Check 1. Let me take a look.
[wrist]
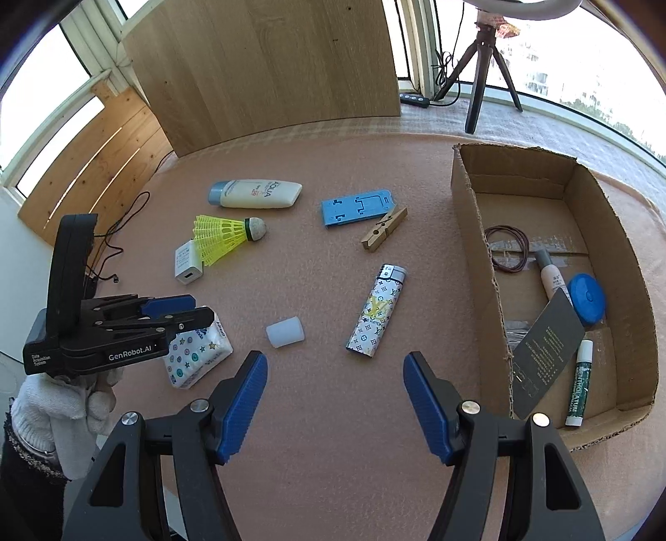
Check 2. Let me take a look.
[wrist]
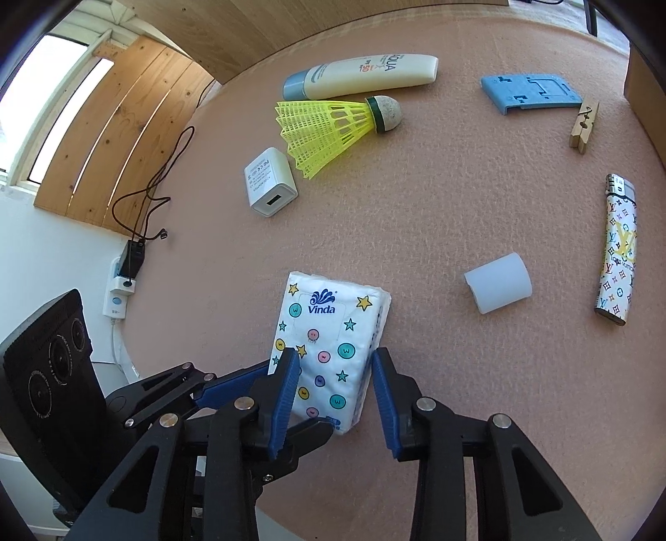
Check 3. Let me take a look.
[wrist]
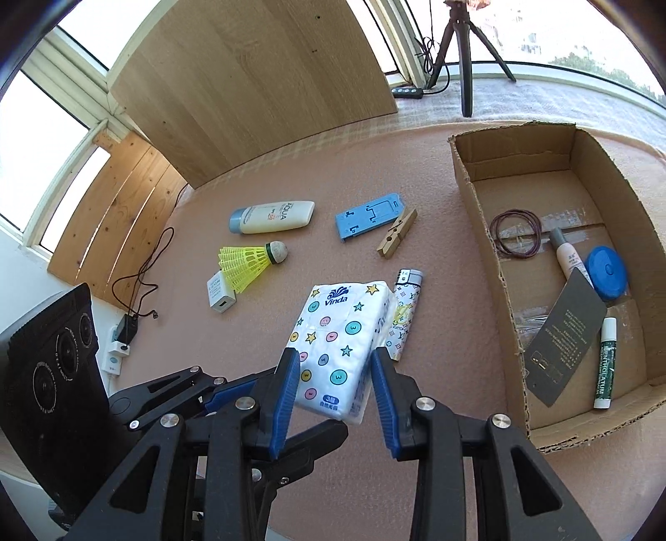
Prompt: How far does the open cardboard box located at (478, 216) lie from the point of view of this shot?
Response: It's roughly 6 inches from the lens.

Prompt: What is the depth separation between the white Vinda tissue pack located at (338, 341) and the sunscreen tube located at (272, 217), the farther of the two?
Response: Depth difference is 8 inches.

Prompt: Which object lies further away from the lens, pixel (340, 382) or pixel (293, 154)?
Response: I'd go with pixel (293, 154).

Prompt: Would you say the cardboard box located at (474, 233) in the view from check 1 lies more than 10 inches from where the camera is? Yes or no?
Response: No.

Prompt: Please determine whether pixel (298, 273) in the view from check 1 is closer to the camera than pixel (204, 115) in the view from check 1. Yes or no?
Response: Yes.

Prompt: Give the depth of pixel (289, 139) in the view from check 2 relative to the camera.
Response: About 5 inches.

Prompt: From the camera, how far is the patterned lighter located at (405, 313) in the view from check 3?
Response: It's roughly 8 inches from the lens.

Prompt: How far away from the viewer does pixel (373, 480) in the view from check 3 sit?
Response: Approximately 7 inches.

